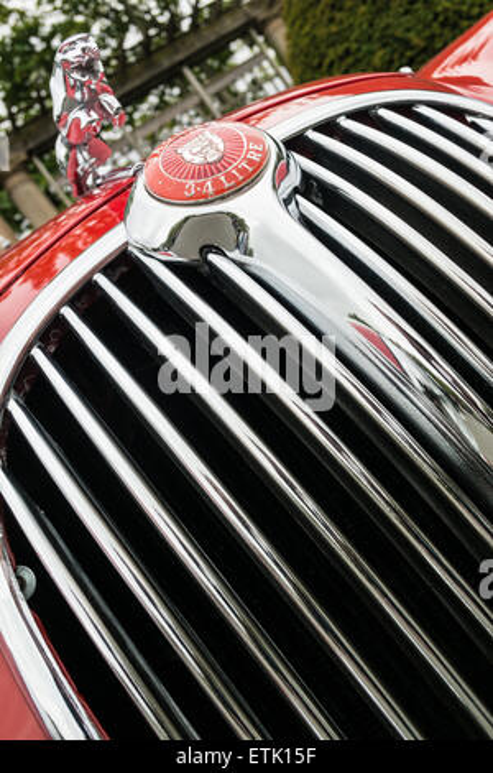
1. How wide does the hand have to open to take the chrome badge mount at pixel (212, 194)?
Approx. 7 cm
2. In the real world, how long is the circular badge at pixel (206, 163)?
Approx. 5 cm
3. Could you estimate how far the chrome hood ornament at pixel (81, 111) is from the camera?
Approx. 45 cm
